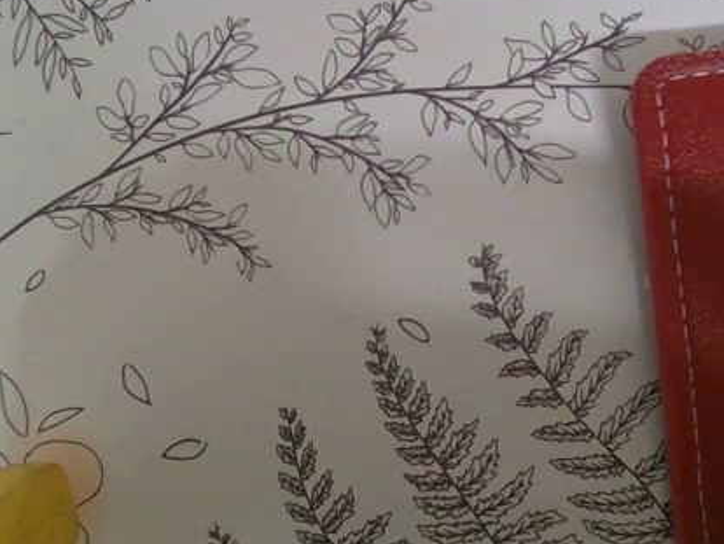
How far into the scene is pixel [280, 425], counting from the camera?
10.3 cm.
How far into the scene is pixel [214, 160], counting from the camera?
10.3 cm.
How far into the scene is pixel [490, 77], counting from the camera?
9.8 cm.
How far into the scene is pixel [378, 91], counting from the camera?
10.0 cm.
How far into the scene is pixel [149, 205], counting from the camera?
10.4 cm.
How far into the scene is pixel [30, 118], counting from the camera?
10.6 cm.
